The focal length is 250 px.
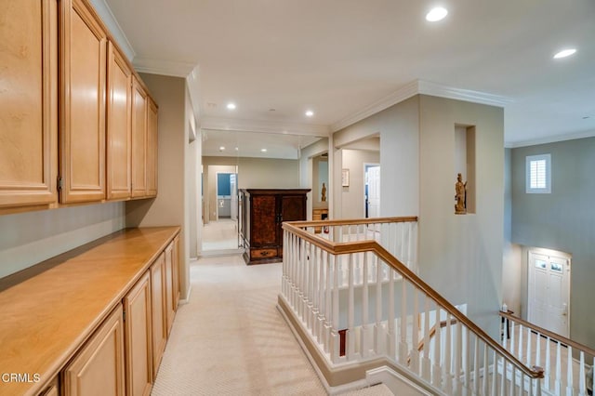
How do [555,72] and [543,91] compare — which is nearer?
[555,72]

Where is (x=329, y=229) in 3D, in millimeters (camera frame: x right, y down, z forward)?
(564, 548, 4395)

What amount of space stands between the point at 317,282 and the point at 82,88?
200 cm

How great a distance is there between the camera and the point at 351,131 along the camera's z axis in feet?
16.2

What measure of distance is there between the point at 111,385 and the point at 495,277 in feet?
15.8

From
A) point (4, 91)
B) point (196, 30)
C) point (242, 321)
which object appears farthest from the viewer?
point (242, 321)

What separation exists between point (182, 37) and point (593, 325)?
953 centimetres

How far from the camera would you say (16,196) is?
876mm

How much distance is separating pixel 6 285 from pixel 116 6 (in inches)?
81.1

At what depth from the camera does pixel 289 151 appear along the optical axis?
19.0 feet

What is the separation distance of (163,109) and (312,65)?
1763 mm

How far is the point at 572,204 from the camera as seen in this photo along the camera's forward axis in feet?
20.1

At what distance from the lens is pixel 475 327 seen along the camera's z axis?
82.5 inches

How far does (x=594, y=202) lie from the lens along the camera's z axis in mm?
5758

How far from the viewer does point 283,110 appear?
14.7 ft

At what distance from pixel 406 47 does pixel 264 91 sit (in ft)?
6.31

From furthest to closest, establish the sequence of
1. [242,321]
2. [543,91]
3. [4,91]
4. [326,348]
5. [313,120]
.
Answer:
[313,120], [543,91], [242,321], [326,348], [4,91]

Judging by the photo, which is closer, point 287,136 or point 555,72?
point 555,72

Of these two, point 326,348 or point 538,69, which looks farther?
point 538,69

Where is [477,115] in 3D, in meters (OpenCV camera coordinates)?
(2.72, -1.24, 3.77)

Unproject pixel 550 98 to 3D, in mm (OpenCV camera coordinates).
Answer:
(3874, -1528, 3820)

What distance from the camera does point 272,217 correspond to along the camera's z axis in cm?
491

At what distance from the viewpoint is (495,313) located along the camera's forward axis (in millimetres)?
3875
